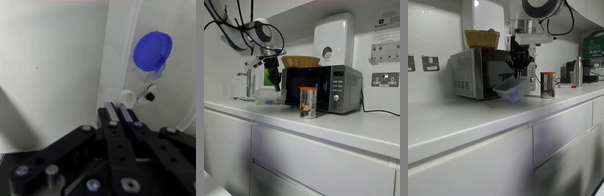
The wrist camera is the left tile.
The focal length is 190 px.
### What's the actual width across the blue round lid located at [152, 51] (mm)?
Around 42 millimetres.

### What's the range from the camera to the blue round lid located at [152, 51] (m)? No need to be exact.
Around 0.22 metres.

